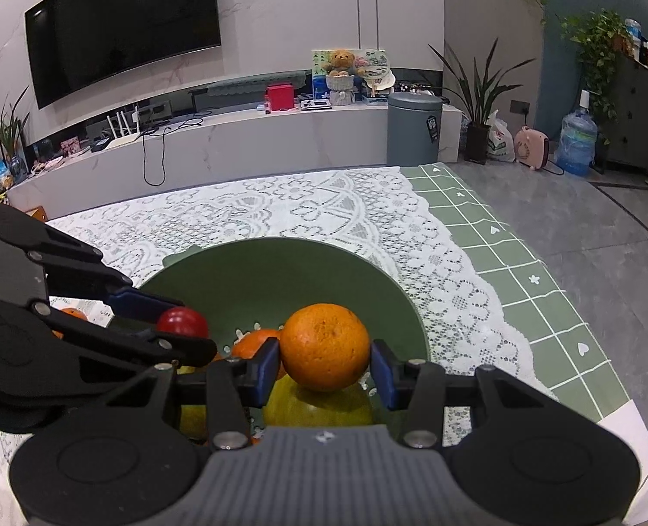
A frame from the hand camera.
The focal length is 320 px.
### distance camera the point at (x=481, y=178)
roughly 1.53 m

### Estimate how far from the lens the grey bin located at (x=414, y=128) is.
roughly 1.29 m

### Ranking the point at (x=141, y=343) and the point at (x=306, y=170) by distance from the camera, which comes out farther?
the point at (x=306, y=170)

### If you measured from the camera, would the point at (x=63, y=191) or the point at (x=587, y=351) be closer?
the point at (x=587, y=351)

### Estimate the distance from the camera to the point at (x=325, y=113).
roughly 1.43 m

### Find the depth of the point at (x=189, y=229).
roughly 0.43 m

